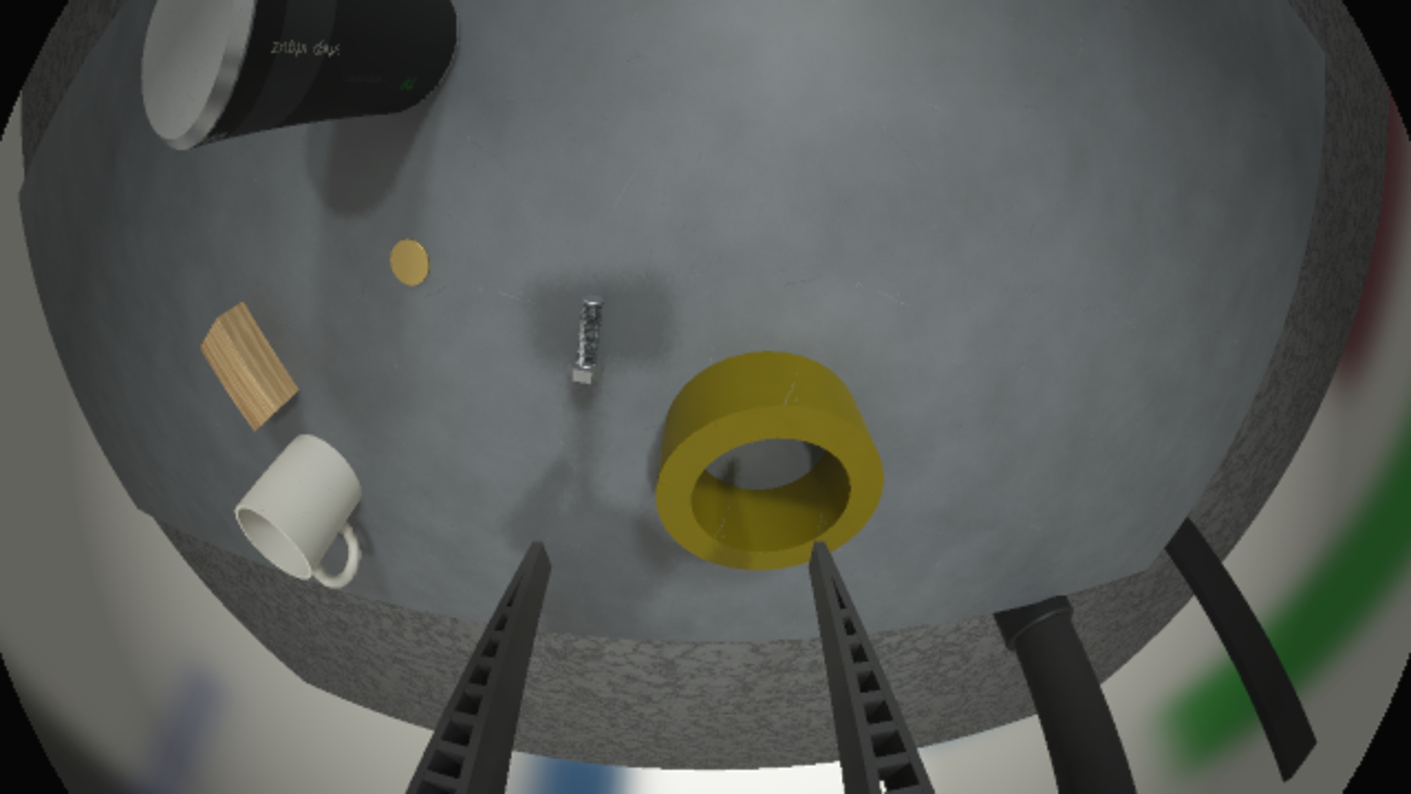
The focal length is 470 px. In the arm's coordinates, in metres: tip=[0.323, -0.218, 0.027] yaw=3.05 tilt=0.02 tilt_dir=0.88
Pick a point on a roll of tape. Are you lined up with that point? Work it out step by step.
Roll of tape: at (781, 512)
Going straight down, the gripper lands at: (684, 445)
Gap right in the picture ~ 0.051 m
Gap up in the picture ~ -0.071 m
Picture right, in the arm's axes = (cos(yaw), sin(yaw)) = (cos(3.05), sin(3.05)) = (-0.996, 0.091)
Picture up, in the arm's axes = (-sin(yaw), cos(yaw)) = (-0.091, -0.996)
Move = gap right * picture right + gap up * picture up = 0.051 * (-0.996, 0.091) + (-0.071) * (-0.091, -0.996) = (-0.044, 0.075) m
New position = tip + move = (0.323, -0.218) + (-0.044, 0.075) = (0.279, -0.143) m
Length of the move = sqrt((-0.044)**2 + 0.075**2) = 0.087 m
Lined up (within 0.02 m)? 0.087 >= 0.02, so no
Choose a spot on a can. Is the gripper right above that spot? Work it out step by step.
Can: at (320, 80)
Going straight down, the gripper lands at: (684, 445)
Gap right in the picture ~ -0.105 m
Gap up in the picture ~ 0.160 m
Picture right, in the arm's axes = (cos(yaw), sin(yaw)) = (cos(3.05), sin(3.05)) = (-0.996, 0.091)
Picture up, in the arm's axes = (-sin(yaw), cos(yaw)) = (-0.091, -0.996)
Move = gap right * picture right + gap up * picture up = -0.105 * (-0.996, 0.091) + 0.160 * (-0.091, -0.996) = (0.090, -0.169) m
New position = tip + move = (0.323, -0.218) + (0.090, -0.169) = (0.413, -0.387) m
Length of the move = sqrt(0.090**2 + (-0.169)**2) = 0.191 m
Lined up (within 0.02 m)? 0.191 >= 0.02, so no
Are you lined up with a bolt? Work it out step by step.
Bolt: at (587, 358)
Going straight down, the gripper lands at: (684, 445)
Gap right in the picture ~ -0.047 m
Gap up in the picture ~ 0.024 m
Picture right, in the arm's axes = (cos(yaw), sin(yaw)) = (cos(3.05), sin(3.05)) = (-0.996, 0.091)
Picture up, in the arm's axes = (-sin(yaw), cos(yaw)) = (-0.091, -0.996)
Move = gap right * picture right + gap up * picture up = -0.047 * (-0.996, 0.091) + 0.024 * (-0.091, -0.996) = (0.045, -0.028) m
New position = tip + move = (0.323, -0.218) + (0.045, -0.028) = (0.368, -0.246) m
Length of the move = sqrt(0.045**2 + (-0.028)**2) = 0.053 m
Lined up (within 0.02 m)? 0.053 >= 0.02, so no
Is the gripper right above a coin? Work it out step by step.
Coin: at (411, 261)
Going straight down, the gripper lands at: (684, 445)
Gap right in the picture ~ -0.139 m
Gap up in the picture ~ 0.078 m
Picture right, in the arm's axes = (cos(yaw), sin(yaw)) = (cos(3.05), sin(3.05)) = (-0.996, 0.091)
Picture up, in the arm's axes = (-sin(yaw), cos(yaw)) = (-0.091, -0.996)
Move = gap right * picture right + gap up * picture up = -0.139 * (-0.996, 0.091) + 0.078 * (-0.091, -0.996) = (0.131, -0.090) m
New position = tip + move = (0.323, -0.218) + (0.131, -0.090) = (0.454, -0.308) m
Length of the move = sqrt(0.131**2 + (-0.090)**2) = 0.159 m
Lined up (within 0.02 m)? 0.159 >= 0.02, so no
